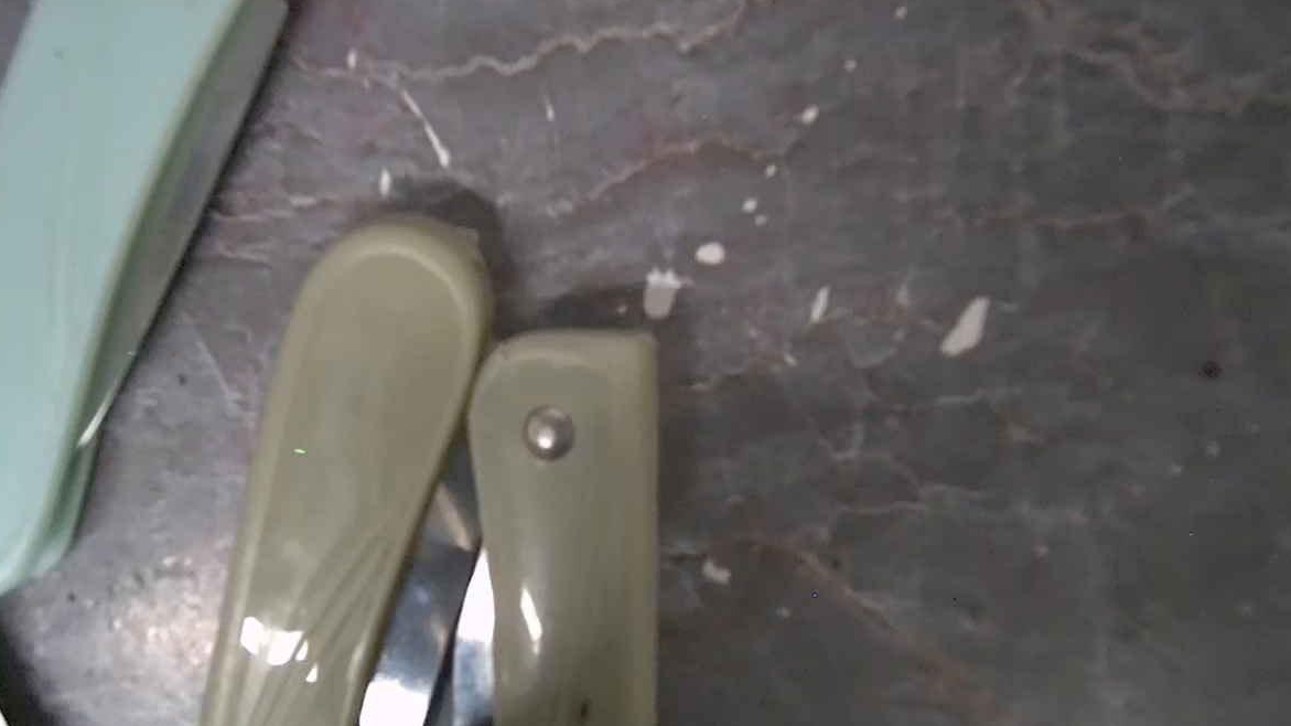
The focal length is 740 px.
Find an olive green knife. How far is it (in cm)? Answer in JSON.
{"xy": [569, 596], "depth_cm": 8.0}
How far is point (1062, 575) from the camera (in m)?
0.090
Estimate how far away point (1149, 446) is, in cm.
8.8
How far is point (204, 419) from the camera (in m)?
0.093
